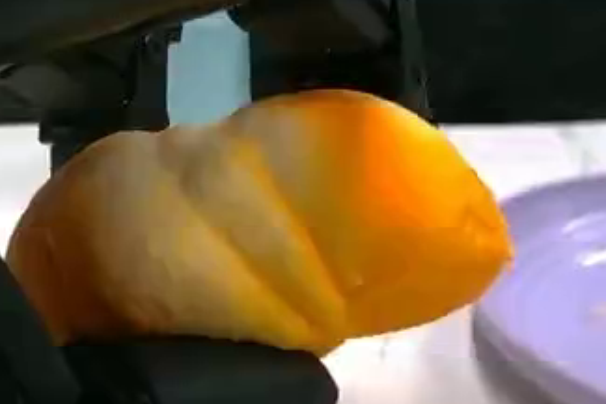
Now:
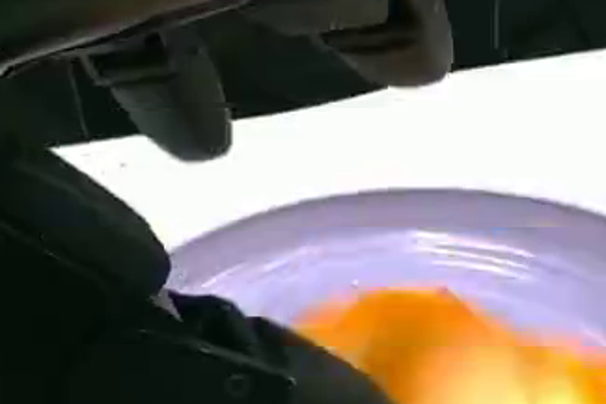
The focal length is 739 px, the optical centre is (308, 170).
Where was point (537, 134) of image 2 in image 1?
out of view
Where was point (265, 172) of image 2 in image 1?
[566, 167]
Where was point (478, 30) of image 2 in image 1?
out of view
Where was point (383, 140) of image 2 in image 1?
out of view
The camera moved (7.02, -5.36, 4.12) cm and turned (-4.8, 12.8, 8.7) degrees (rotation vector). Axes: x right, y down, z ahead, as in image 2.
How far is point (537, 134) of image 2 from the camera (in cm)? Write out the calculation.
In image 1: out of view, so can't triangulate
Depth ≈ 40.0 cm
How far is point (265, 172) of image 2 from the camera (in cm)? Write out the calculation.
In image 1: (566, 167)
Lens distortion: small
With the camera's turn undone = (566, 167) rotated by (4.8, -12.8, -8.7) degrees = (385, 81)
Disparity in x = 385 - 265 = 120 px
Pixels from centre = 385 - 308 = 77 px
Depth = (focal length · move right - pixels from centre · move ahead) / disparity = (739 · 7.02 - 77 · 4.12) / 120 = (5187.78 - 317.24) / 120 = 4870.54 / 120 = 40.6 cm
